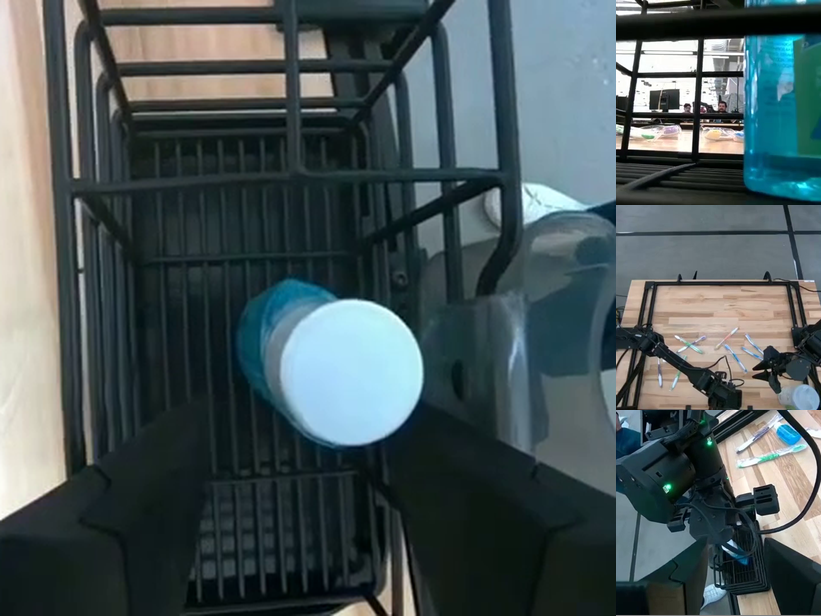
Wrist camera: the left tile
For the jaws to point directly at the white cap located at (332, 370), the camera frame direction is up.
The white cap located at (332, 370) has a depth from the camera of 8.2 cm.
The TCP must translate sideways to align with the white cap located at (332, 370), by 0.2 cm right.
